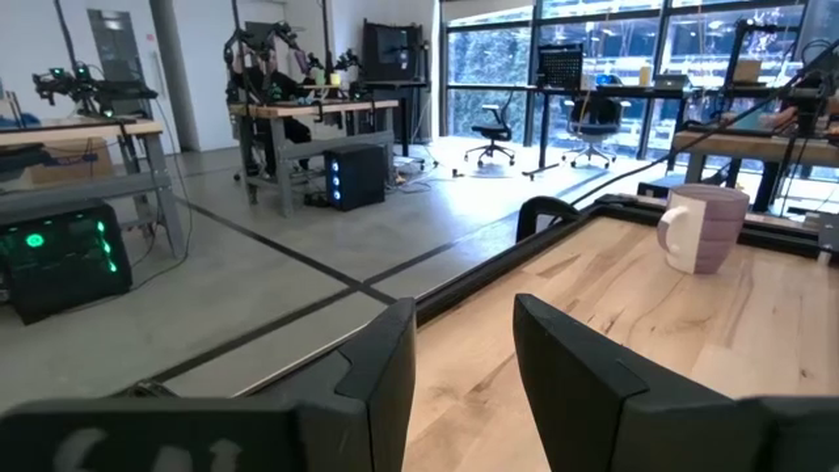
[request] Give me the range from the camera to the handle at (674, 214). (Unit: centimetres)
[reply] ~52.6 cm
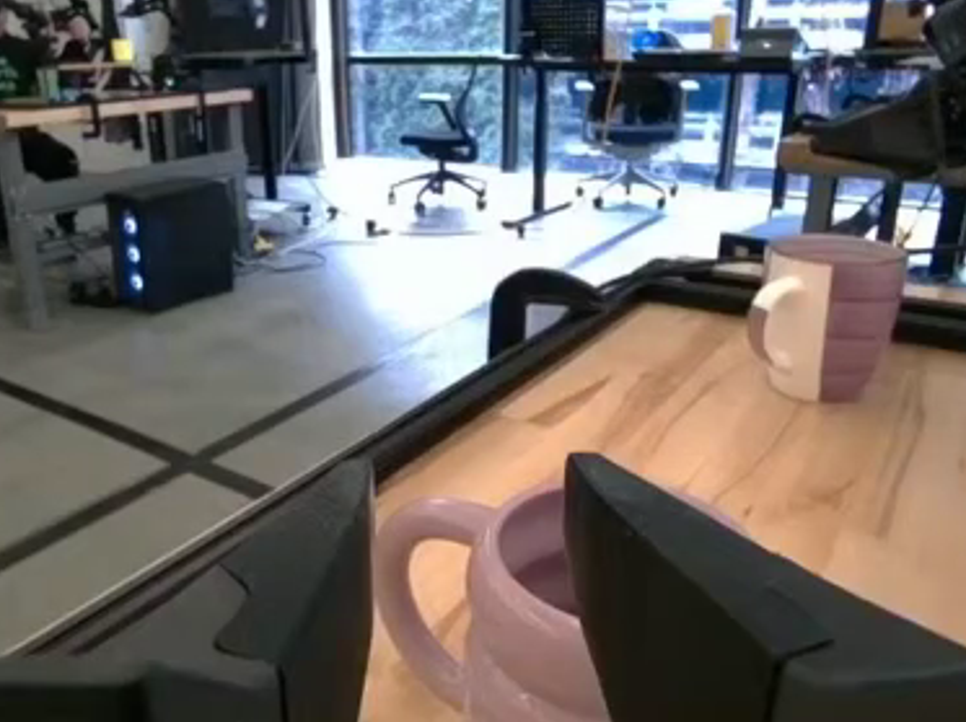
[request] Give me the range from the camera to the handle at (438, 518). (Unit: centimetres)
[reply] ~28.0 cm
